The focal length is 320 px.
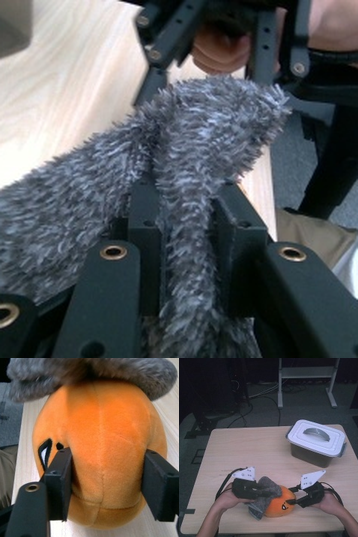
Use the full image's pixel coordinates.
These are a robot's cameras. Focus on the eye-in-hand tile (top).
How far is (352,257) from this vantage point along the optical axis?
36.5cm

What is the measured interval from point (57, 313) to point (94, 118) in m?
0.266

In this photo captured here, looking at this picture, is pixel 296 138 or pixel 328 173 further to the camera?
pixel 296 138

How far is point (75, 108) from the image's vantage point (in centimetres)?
31.1

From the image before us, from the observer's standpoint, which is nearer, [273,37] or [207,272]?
[207,272]

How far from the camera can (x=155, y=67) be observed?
18.2 centimetres

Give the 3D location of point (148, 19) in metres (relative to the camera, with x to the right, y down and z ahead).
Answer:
(-0.018, -0.091, 0.183)

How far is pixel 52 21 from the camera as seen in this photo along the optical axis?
399mm

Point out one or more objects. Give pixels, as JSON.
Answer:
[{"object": "sock", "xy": [166, 194]}]

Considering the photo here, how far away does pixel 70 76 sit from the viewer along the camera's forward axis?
1.114 ft

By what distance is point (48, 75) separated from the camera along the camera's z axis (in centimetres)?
33.2

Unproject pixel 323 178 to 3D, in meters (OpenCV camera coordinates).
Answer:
(0.216, -0.001, 0.507)

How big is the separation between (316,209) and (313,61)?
0.274m

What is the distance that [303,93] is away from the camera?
0.344 metres

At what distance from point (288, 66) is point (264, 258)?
13.7cm

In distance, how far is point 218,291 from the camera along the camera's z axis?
3.23 inches

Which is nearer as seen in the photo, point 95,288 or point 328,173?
point 95,288
